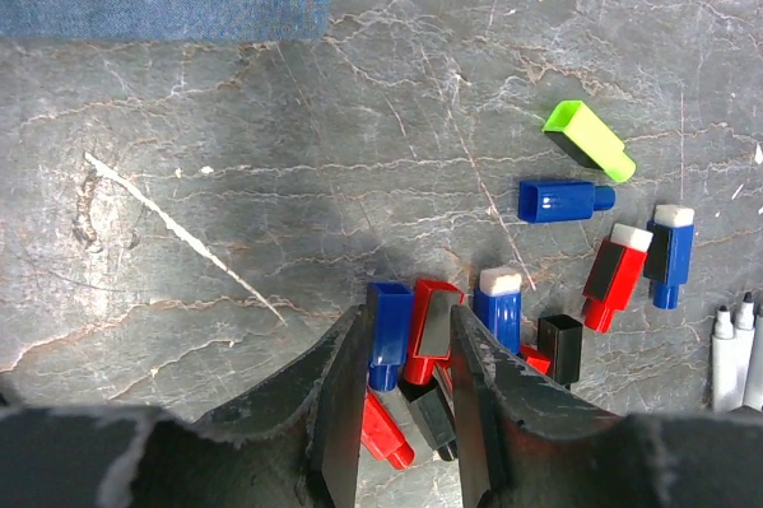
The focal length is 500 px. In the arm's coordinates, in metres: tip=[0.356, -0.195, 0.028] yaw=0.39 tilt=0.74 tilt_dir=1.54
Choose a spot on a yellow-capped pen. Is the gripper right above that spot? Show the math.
Yellow-capped pen: pixel (573, 125)
Spot straight below the gripper: (404, 314)
Error right in the image: about 0.056 m
Error up in the image: about 0.057 m
Image right, in the arm's axes = (cos(yaw), sin(yaw)) = (cos(0.39), sin(0.39)) = (0.925, 0.380)
Image up, in the arm's axes = (-sin(yaw), cos(yaw)) = (-0.380, 0.925)
Move = error right * image right + error up * image up = 0.056 * (0.925, 0.380) + 0.057 * (-0.380, 0.925) = (0.030, 0.074) m
Goal = tip + move = (0.356, -0.195) + (0.030, 0.074) = (0.386, -0.121) m
Distance to move = sqrt(0.030^2 + 0.074^2) = 0.080 m
Lined up (within 0.02 m)? 0.080 >= 0.02, so no
